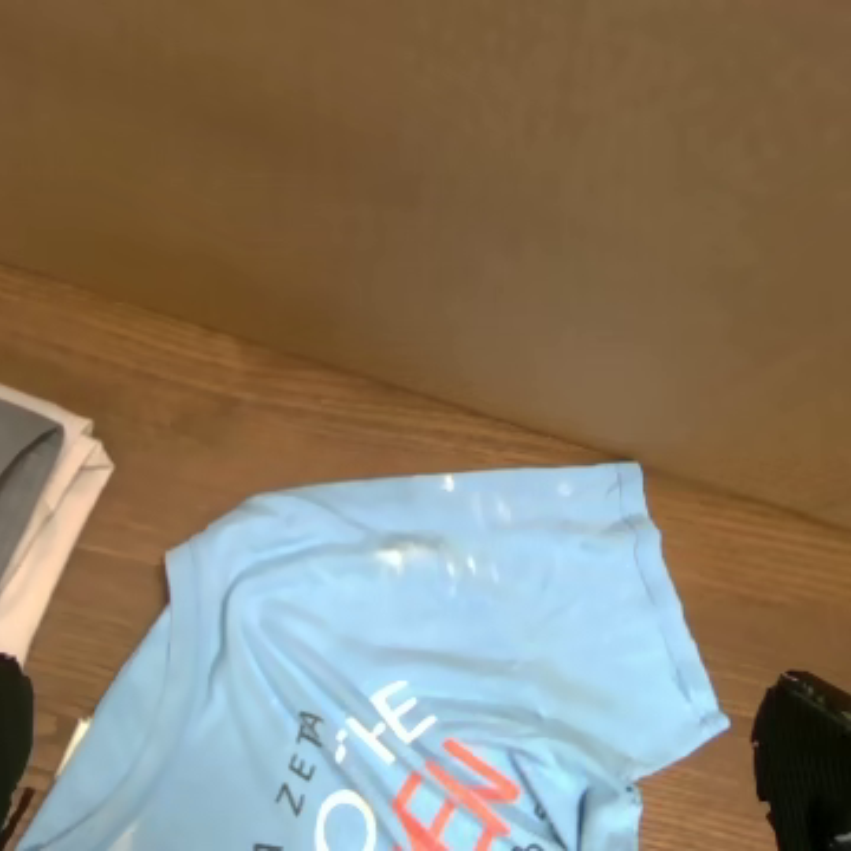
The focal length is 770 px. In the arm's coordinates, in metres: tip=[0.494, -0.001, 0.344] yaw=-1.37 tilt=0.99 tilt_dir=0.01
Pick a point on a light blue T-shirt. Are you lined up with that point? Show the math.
Light blue T-shirt: at (410, 681)
Spot straight below the gripper: (204, 808)
Error right in the image ≈ 0.107 m
Error up in the image ≈ 0.069 m
Image right, in the arm's axes = (cos(yaw), sin(yaw)) = (cos(-1.37), sin(-1.37)) = (0.199, -0.980)
Image up, in the arm's axes = (-sin(yaw), cos(yaw)) = (0.980, 0.199)
Move = error right × image right + error up × image up = 0.107 × (0.199, -0.980) + 0.069 × (0.980, 0.199) = (0.089, -0.091) m
Goal = tip + move = (0.494, -0.001) + (0.089, -0.091) = (0.583, -0.092) m
Length of the move = √(0.089² + (-0.091)²) = 0.127 m
Lined up (within 0.02 m)? 0.127 ≥ 0.02, so no
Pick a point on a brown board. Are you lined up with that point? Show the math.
Brown board: at (736, 235)
Spot straight below the gripper: (204, 808)
Error right in the image ≈ 0.189 m
Error up in the image ≈ 0.228 m
Image right, in the arm's axes = (cos(yaw), sin(yaw)) = (cos(-1.37), sin(-1.37)) = (0.199, -0.980)
Image up, in the arm's axes = (-sin(yaw), cos(yaw)) = (0.980, 0.199)
Move = error right × image right + error up × image up = 0.189 × (0.199, -0.980) + 0.228 × (0.980, 0.199) = (0.261, -0.140) m
Goal = tip + move = (0.494, -0.001) + (0.261, -0.140) = (0.755, -0.141) m
Length of the move = √(0.261² + (-0.140)²) = 0.296 m
Lined up (within 0.02 m)? 0.296 ≥ 0.02, so no
